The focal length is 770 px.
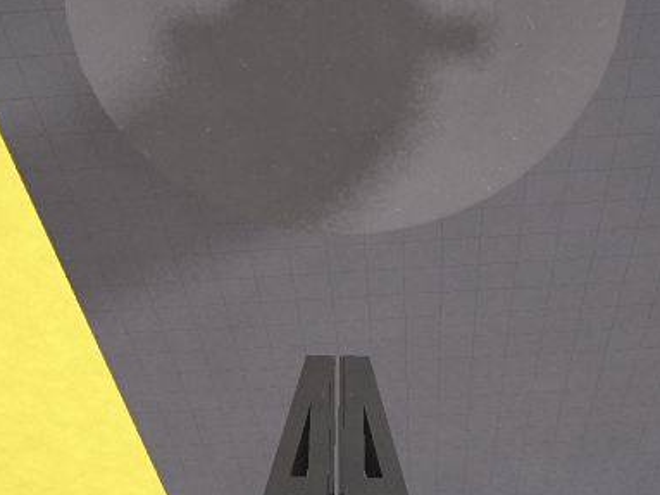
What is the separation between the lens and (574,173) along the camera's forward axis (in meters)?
0.36

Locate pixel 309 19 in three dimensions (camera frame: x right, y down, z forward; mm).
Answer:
(-8, -89, 300)

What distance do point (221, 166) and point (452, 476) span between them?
32.0 centimetres

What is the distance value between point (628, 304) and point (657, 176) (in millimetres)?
90

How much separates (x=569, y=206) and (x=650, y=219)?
0.04 m

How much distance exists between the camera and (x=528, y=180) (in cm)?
36.0

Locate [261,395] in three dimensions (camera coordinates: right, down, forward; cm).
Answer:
(-4.2, 9.2, 48.0)

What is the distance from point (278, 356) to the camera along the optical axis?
453mm

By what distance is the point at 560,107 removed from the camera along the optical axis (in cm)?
30.8

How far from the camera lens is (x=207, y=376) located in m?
0.47

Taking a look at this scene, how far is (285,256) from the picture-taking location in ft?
1.30

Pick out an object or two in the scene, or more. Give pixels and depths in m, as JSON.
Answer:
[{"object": "plate", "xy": [345, 7], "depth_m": 0.296}]

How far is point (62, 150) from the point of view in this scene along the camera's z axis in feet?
1.15

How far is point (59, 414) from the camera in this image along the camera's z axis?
6.690ft
